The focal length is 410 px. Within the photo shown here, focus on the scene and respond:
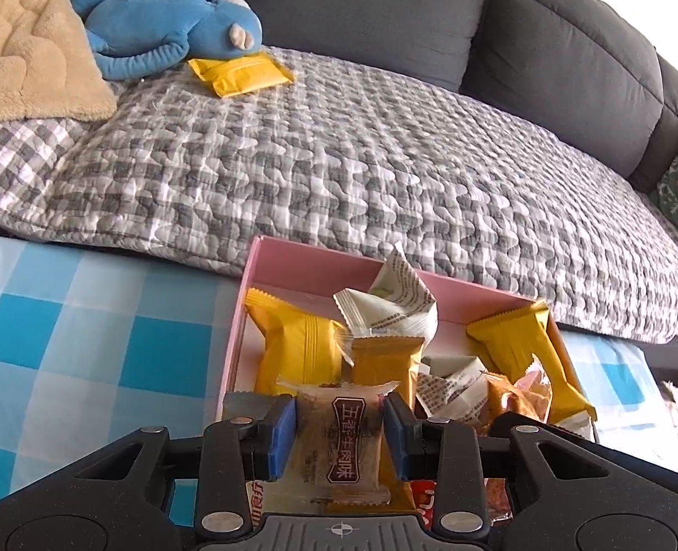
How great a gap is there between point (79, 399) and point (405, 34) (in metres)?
0.76

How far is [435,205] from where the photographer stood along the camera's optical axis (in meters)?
0.36

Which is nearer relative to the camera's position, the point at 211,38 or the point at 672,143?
the point at 211,38

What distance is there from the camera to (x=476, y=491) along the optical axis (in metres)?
0.07

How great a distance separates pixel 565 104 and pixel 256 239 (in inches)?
32.25

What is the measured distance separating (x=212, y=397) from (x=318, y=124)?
294 mm

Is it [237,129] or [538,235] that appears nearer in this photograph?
[237,129]

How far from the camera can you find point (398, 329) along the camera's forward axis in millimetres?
251

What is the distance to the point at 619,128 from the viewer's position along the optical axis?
795 mm

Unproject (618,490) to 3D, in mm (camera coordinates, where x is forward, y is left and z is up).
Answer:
(57, -54, -40)

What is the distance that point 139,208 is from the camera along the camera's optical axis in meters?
0.28

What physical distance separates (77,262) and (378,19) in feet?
2.13

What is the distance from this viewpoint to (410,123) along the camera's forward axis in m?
0.50

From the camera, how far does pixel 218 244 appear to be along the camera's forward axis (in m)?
0.30

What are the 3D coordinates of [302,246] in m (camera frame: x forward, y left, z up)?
(0.284, 0.025, 0.020)

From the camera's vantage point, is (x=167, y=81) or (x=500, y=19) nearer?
(x=167, y=81)

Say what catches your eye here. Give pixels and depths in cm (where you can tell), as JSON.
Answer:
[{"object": "pink box", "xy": [255, 277]}, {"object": "blue plush toy", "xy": [168, 28], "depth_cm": 43.5}, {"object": "yellow packet", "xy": [239, 72], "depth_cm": 42.9}, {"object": "grey checked quilt", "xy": [370, 157], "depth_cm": 37.2}, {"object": "brown label", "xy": [343, 446], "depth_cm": 13.5}]

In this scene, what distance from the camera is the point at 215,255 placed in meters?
0.30
